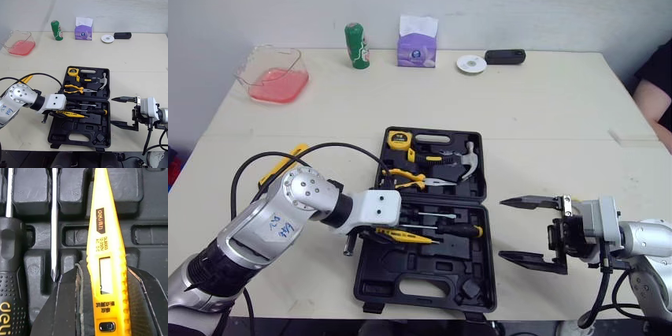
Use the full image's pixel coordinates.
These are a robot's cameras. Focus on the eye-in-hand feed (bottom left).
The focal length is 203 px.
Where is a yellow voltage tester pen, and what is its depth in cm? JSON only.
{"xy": [105, 295], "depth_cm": 8.6}
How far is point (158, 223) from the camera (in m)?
0.130
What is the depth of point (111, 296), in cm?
8.5
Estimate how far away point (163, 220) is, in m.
0.130
